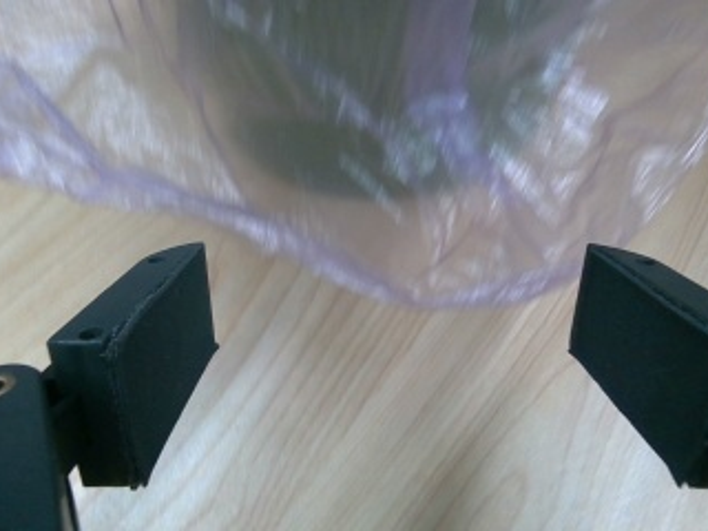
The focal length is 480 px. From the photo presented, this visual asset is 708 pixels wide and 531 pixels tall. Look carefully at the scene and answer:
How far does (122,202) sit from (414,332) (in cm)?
14.0

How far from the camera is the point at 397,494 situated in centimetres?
13.7

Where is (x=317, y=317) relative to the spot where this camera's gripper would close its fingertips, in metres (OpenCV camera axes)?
(-0.023, 0.011, 0.058)

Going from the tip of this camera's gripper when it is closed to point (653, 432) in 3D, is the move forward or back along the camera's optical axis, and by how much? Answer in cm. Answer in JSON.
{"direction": "back", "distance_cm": 4.2}

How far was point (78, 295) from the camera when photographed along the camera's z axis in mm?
184

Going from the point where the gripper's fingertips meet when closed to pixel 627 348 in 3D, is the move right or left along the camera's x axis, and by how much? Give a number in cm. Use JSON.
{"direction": "right", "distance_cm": 3.4}

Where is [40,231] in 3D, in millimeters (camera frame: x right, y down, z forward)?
(-134, -15, 204)

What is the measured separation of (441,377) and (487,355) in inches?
0.69

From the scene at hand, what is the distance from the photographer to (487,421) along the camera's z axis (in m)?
0.15

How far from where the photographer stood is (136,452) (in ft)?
0.23

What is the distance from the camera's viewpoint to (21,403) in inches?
2.37

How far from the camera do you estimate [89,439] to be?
68mm

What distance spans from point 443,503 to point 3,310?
0.17 m

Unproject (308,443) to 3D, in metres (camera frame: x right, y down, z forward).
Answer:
(-0.014, 0.055, 0.147)

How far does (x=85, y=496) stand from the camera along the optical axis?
14.0 centimetres

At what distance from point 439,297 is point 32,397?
0.13 m

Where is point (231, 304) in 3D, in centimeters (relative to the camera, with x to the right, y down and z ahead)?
(-4.5, 1.4, 17.7)

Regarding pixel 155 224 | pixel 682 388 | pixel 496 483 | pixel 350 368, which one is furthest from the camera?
pixel 155 224

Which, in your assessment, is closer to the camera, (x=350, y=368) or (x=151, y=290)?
(x=151, y=290)

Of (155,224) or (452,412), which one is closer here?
(452,412)

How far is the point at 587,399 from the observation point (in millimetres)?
149

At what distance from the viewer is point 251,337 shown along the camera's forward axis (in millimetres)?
169

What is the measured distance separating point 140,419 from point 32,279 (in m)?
0.15

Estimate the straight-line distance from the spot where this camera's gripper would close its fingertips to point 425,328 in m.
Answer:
0.06

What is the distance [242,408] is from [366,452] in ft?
0.14

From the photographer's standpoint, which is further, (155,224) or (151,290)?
(155,224)

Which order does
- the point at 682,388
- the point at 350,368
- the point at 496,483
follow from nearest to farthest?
1. the point at 682,388
2. the point at 496,483
3. the point at 350,368
